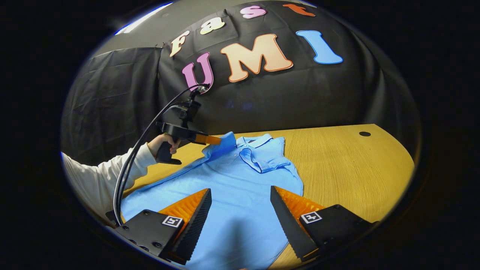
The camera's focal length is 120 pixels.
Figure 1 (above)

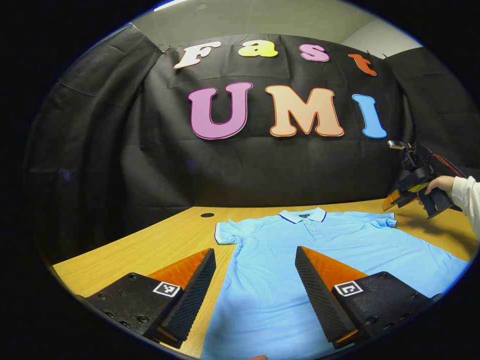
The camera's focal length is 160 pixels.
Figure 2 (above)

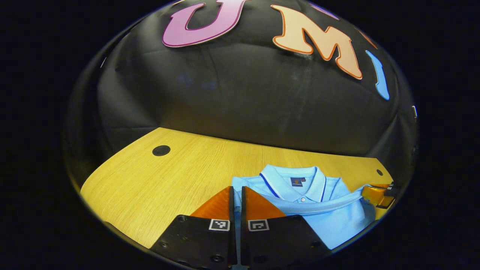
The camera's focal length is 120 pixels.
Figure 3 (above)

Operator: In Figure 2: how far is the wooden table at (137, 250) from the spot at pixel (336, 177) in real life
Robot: 760mm
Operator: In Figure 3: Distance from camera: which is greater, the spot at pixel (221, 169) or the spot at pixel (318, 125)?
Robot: The spot at pixel (318, 125), it's more distant.
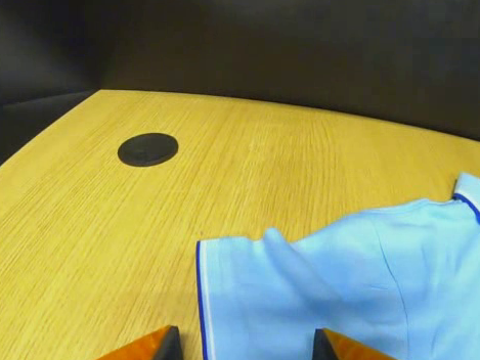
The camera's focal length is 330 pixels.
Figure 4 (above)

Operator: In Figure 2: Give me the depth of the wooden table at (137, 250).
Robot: About 279mm from the camera.
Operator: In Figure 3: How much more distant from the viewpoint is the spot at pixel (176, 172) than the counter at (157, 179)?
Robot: It's 36mm farther away.
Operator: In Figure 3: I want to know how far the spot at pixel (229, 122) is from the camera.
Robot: 348mm, roughly.
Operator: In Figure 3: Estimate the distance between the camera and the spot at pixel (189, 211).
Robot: Around 141mm.
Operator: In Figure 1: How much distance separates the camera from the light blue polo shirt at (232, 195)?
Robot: Maybe 226mm.
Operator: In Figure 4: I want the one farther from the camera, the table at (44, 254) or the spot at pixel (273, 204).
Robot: the spot at pixel (273, 204)
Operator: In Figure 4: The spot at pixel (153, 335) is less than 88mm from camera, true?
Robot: No.
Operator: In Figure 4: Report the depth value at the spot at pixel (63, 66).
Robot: It's 350mm away.
